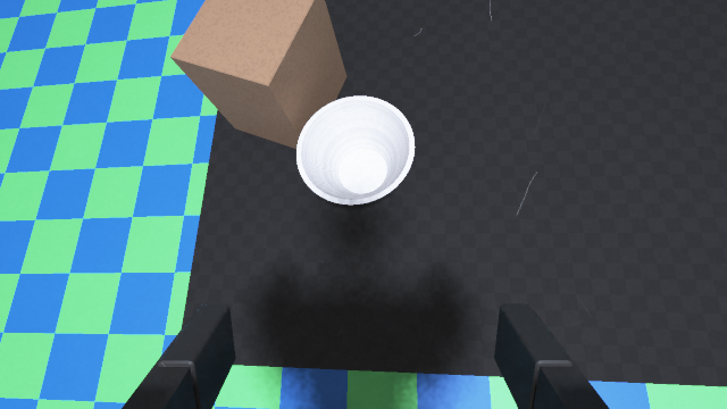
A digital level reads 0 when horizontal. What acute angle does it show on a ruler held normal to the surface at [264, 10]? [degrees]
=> 90
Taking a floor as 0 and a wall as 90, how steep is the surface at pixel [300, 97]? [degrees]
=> 90
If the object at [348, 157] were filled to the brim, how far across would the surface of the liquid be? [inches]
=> 2.9
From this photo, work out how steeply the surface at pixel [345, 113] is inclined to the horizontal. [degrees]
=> 65
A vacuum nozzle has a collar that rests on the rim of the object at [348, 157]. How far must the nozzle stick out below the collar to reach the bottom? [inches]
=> 1.6
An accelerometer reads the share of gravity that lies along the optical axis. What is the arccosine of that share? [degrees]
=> 20
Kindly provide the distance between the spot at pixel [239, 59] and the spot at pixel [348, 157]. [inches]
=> 4.2
